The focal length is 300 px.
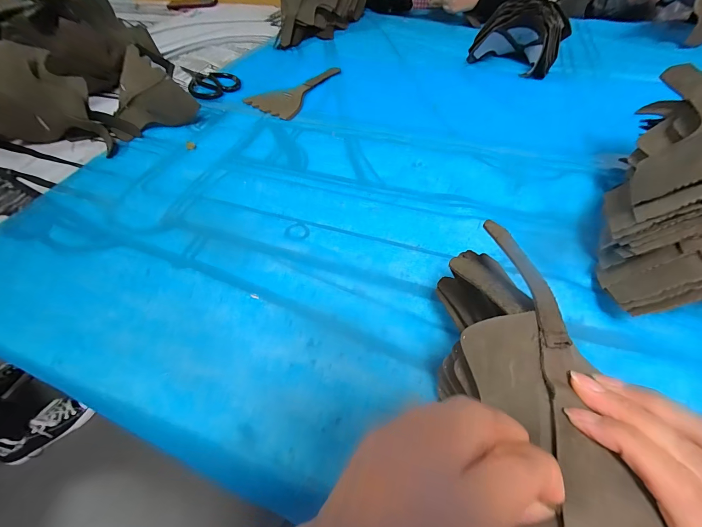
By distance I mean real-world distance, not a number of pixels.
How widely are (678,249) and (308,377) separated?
0.327 m

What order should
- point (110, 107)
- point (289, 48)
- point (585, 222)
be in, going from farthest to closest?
point (289, 48), point (110, 107), point (585, 222)

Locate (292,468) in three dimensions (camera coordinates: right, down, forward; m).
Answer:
(-0.042, 0.148, 0.217)

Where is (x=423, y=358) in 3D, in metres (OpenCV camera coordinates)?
(0.063, 0.083, 0.262)

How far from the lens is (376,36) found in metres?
0.750

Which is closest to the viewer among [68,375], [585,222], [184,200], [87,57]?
[68,375]

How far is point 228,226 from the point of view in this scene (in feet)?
1.185

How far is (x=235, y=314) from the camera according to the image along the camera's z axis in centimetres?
29.0

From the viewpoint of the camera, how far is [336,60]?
2.192 feet

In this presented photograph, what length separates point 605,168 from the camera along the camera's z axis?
0.406 m

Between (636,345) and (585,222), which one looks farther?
(585,222)

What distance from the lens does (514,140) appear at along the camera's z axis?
45.6cm

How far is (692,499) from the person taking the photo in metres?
0.122

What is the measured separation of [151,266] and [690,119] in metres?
0.554

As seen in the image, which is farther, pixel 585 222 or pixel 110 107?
pixel 110 107

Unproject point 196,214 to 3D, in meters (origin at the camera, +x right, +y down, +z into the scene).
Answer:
(-0.191, -0.061, 0.374)

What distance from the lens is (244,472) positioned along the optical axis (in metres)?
0.215

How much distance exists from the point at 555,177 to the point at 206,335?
45.9 cm

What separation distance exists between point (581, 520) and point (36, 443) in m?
1.312

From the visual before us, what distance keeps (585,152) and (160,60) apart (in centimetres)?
69.9

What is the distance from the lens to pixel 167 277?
308mm

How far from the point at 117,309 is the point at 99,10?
622 mm

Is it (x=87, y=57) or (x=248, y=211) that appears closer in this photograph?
(x=248, y=211)
